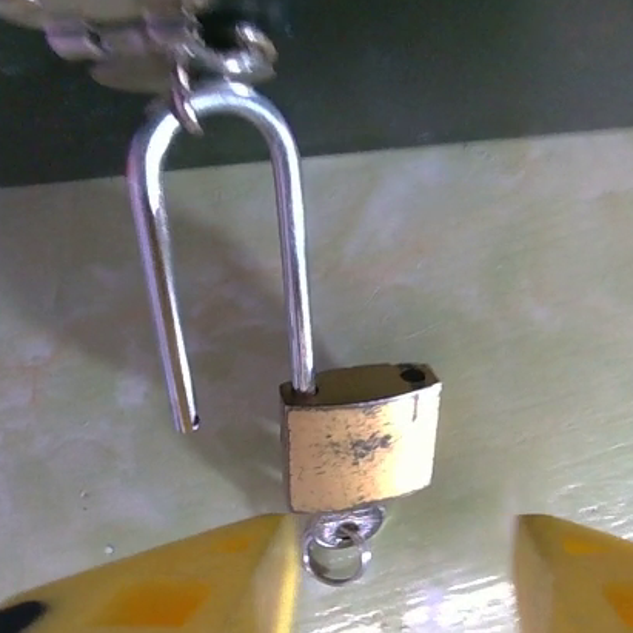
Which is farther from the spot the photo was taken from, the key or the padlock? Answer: The key is farther.
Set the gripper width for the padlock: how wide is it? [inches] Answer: roughly 1.2 in
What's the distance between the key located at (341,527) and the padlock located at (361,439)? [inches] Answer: Straight line: 1.2 in.
